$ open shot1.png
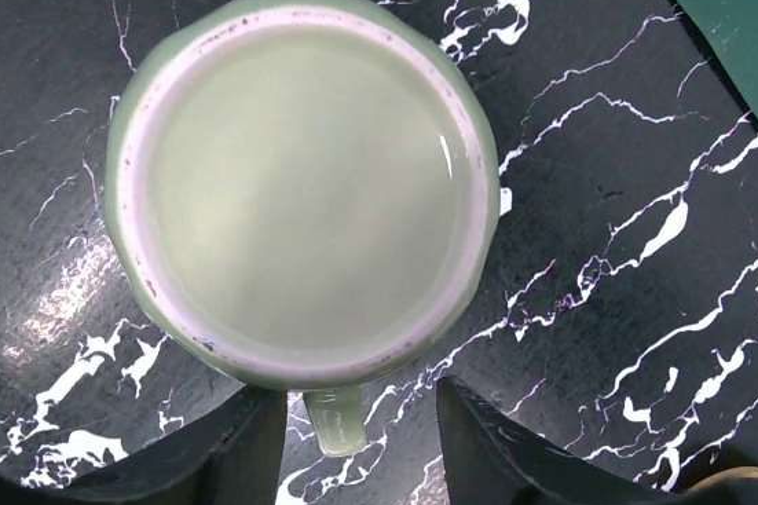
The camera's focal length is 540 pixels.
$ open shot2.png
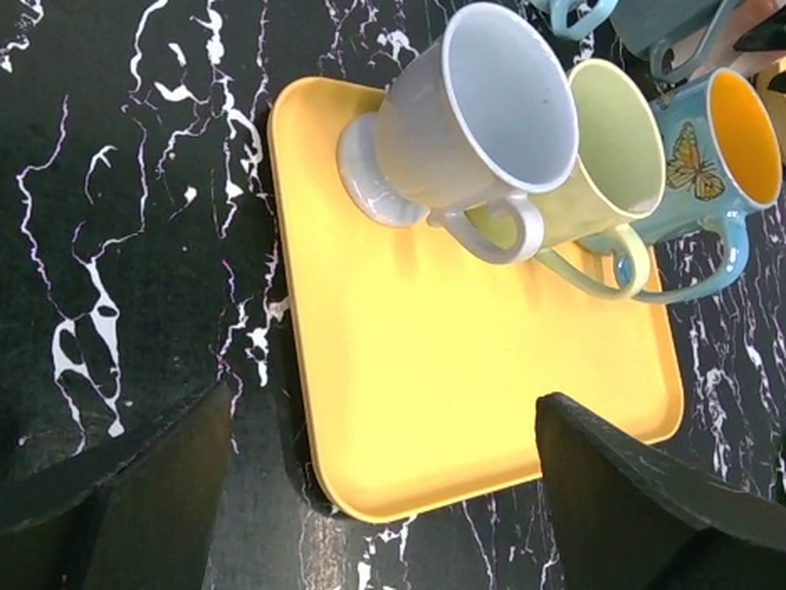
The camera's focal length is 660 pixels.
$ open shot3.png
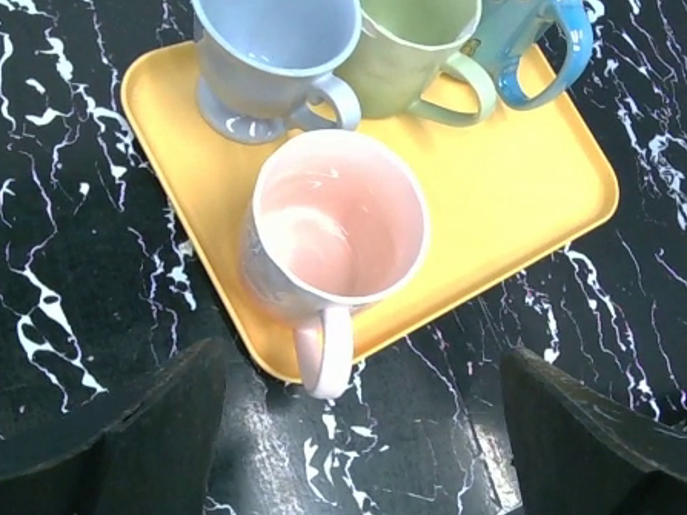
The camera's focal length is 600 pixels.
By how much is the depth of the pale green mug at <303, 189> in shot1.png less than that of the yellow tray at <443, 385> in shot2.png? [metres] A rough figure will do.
0.26
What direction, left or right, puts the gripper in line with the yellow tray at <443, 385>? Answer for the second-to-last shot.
right
